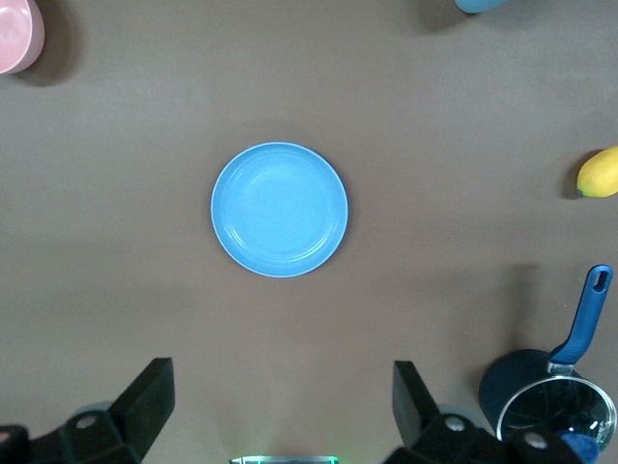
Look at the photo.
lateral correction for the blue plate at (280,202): Left.
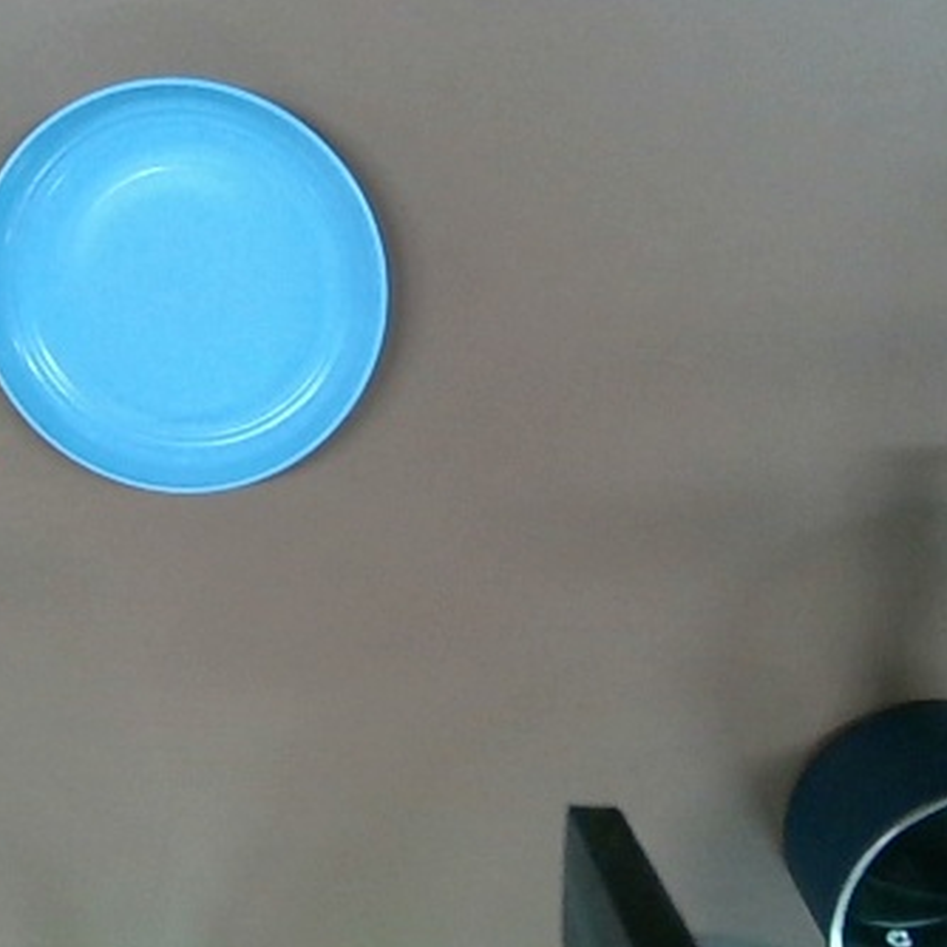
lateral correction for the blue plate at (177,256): Left.
